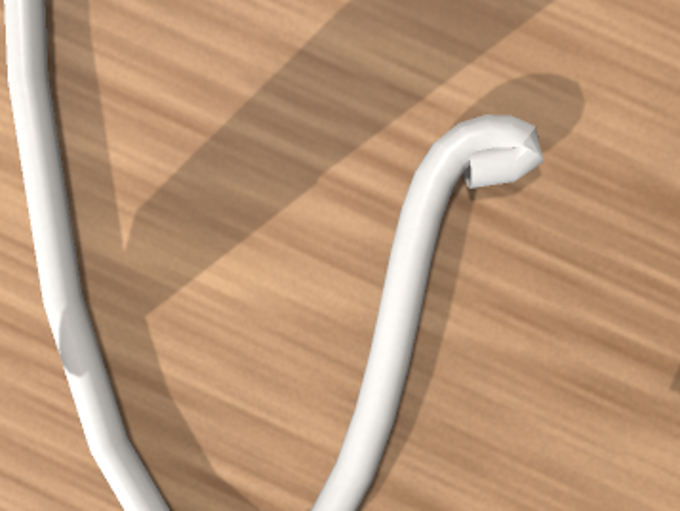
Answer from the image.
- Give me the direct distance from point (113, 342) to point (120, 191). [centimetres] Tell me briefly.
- In the real scene, point (113, 342) and point (120, 191) are separated by 2.2 cm, point to point.
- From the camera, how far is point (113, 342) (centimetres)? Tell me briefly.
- Point (113, 342) lies at roughly 12.0 cm from the camera.
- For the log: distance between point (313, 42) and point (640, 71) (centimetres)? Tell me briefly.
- A straight line from point (313, 42) to point (640, 71) would be 4.6 cm long.
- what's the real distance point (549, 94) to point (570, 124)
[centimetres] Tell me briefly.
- Between point (549, 94) and point (570, 124), the distance is 0.5 cm.
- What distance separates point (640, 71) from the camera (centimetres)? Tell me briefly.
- The camera is separated from point (640, 71) by 12.2 cm.
